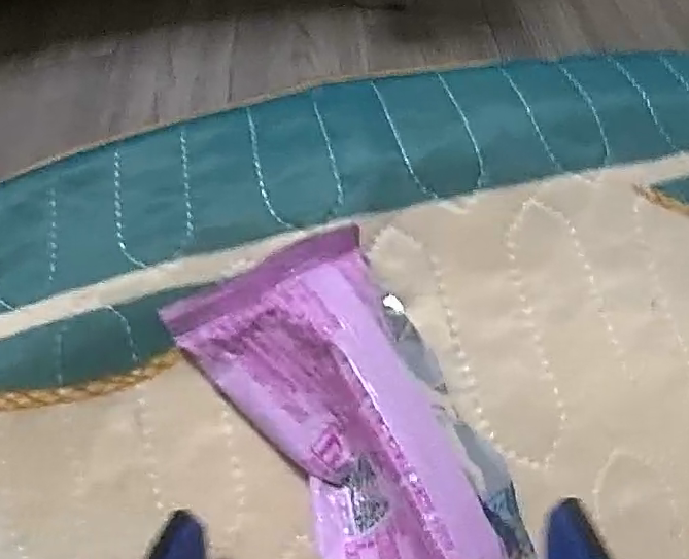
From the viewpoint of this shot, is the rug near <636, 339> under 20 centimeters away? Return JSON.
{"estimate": true}
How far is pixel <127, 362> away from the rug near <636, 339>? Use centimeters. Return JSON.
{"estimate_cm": 12.2}
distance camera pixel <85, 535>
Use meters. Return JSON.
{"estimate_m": 0.126}
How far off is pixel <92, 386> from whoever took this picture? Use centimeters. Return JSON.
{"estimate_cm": 13.9}
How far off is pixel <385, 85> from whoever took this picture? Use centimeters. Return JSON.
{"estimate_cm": 17.7}
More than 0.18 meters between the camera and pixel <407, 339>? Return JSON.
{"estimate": false}
